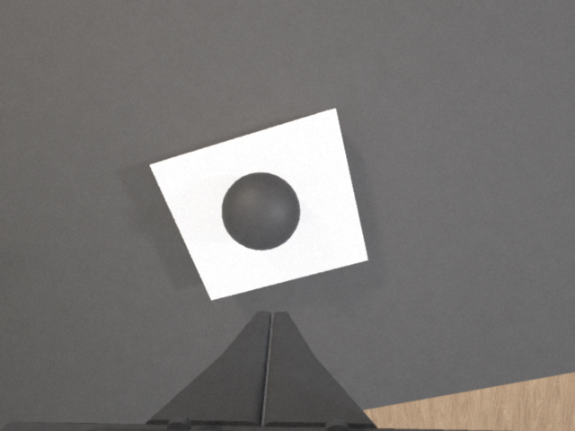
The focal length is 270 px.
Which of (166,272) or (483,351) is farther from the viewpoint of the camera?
(483,351)

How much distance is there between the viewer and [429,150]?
0.958 feet

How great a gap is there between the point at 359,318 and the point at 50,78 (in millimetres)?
442

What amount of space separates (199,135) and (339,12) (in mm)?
178

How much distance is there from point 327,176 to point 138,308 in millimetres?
301

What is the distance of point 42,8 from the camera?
0.25 m

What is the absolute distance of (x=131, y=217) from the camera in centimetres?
31.3

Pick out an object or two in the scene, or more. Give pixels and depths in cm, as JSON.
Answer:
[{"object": "box", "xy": [286, 156], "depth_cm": 24.7}, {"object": "ball", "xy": [260, 211], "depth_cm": 19.6}]

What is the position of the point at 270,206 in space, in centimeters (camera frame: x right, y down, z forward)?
(-1.2, -0.6, 19.7)

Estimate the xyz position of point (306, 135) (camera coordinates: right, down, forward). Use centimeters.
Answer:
(1.7, -7.2, 24.1)

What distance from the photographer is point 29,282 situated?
340 millimetres

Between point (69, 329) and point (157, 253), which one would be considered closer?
point (157, 253)

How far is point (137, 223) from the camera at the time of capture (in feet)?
1.03

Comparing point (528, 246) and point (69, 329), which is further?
point (69, 329)

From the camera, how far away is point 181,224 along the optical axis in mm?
267

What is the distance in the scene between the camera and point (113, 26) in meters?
0.25

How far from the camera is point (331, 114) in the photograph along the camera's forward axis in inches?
9.27

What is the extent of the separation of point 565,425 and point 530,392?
367 millimetres
